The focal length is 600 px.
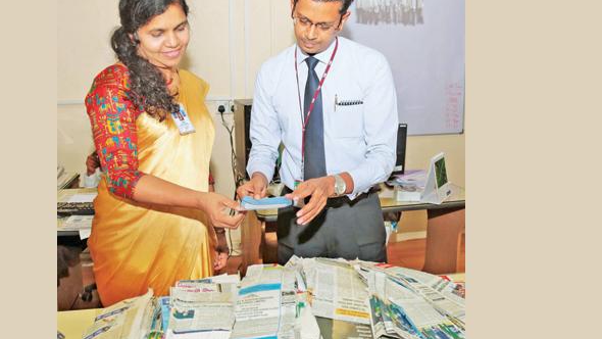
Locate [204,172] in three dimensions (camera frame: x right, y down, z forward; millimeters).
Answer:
(-351, 9, 2157)

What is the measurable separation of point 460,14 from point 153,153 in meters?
2.73

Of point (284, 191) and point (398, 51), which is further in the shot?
point (398, 51)

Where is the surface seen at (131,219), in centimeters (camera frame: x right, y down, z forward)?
(-60, 18, 209)

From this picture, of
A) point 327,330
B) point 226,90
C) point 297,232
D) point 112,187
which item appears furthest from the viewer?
point 226,90

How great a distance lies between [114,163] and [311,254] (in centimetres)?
83

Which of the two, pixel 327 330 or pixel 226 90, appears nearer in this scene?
pixel 327 330

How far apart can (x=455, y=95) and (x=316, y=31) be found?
236 centimetres

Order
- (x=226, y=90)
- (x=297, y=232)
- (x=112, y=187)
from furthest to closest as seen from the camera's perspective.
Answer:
(x=226, y=90), (x=297, y=232), (x=112, y=187)

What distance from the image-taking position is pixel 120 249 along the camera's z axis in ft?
6.90

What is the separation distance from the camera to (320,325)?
1.38m

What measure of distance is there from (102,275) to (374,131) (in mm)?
1127

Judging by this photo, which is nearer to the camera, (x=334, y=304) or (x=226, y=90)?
(x=334, y=304)

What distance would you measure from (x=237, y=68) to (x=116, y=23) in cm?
77

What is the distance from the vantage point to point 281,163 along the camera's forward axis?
2.43 m

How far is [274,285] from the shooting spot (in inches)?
59.3

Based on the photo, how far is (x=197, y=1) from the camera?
3.52 metres

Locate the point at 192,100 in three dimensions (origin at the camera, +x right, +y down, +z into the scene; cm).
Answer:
(-39, -25, 215)

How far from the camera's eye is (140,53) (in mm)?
1977

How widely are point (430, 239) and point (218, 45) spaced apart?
66.3 inches

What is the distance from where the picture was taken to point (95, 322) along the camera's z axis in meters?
1.49

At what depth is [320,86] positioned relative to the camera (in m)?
2.22

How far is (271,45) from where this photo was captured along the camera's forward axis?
3702 millimetres
